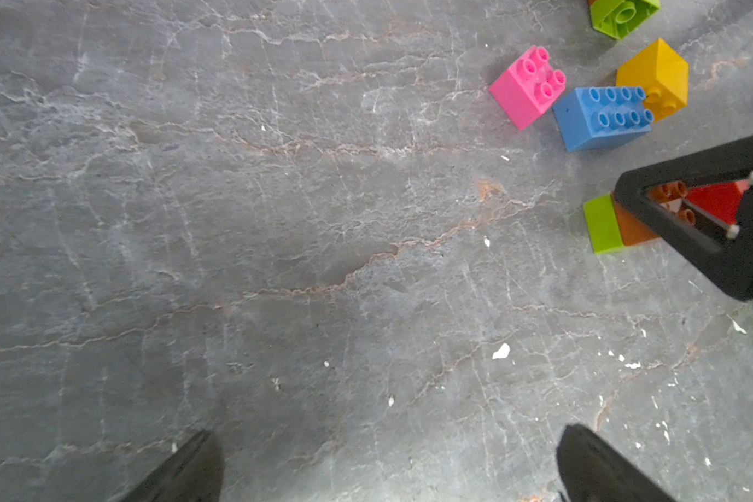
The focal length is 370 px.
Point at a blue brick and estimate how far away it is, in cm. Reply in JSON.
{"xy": [603, 117], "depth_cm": 22.9}
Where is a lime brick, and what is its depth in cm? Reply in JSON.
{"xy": [600, 212], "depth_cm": 22.8}
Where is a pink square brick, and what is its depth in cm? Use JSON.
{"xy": [527, 89], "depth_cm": 21.2}
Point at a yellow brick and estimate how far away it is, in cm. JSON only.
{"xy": [658, 71], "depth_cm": 25.0}
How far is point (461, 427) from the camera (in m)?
0.171
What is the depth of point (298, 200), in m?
0.164
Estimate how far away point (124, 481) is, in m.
0.121
